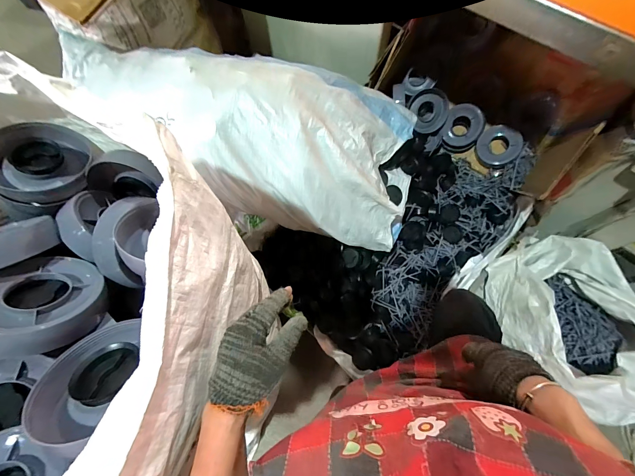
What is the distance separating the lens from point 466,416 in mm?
223

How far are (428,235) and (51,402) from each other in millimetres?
1090

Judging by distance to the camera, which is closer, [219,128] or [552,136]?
[219,128]

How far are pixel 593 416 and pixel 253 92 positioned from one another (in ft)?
5.051

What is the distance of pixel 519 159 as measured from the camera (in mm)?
1124

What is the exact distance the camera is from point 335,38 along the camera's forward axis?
1287mm

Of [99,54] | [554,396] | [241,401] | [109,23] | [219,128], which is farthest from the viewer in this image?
[109,23]

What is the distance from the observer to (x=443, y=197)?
117.0 centimetres

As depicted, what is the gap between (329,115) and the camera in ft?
2.884

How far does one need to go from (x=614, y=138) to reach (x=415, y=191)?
21.21 inches

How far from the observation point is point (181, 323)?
1.081ft

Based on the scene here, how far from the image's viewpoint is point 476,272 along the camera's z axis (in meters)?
1.063

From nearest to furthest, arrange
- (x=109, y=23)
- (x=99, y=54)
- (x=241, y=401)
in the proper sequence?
(x=241, y=401)
(x=99, y=54)
(x=109, y=23)

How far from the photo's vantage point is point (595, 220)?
105.2 centimetres

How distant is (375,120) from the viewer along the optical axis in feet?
3.085

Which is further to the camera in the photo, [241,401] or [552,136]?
[552,136]

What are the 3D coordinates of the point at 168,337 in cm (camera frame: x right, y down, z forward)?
(-15.6, 10.4, 30.8)

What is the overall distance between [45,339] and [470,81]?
1.487 m

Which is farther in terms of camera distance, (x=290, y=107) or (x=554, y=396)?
(x=290, y=107)

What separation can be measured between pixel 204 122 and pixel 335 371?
1.020 meters

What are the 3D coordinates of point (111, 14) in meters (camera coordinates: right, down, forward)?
(-0.726, -0.787, 1.037)

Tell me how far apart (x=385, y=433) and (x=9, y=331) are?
0.483 m

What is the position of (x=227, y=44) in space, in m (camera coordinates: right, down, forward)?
(-0.516, -1.104, 1.680)
